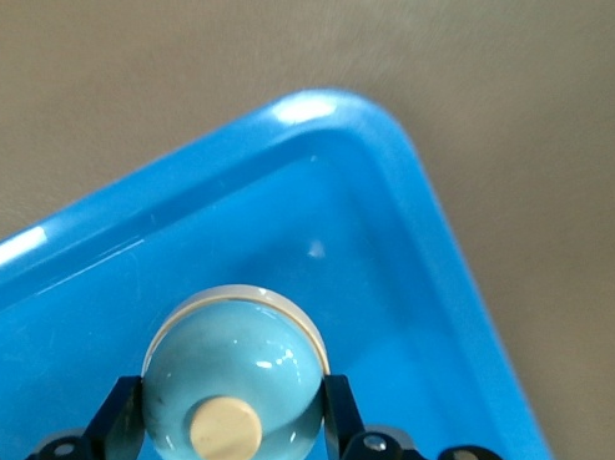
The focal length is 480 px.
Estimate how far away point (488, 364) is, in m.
0.182
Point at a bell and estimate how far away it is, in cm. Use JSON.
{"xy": [232, 389], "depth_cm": 13.3}
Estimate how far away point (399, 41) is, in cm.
19.6
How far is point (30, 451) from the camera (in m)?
0.211
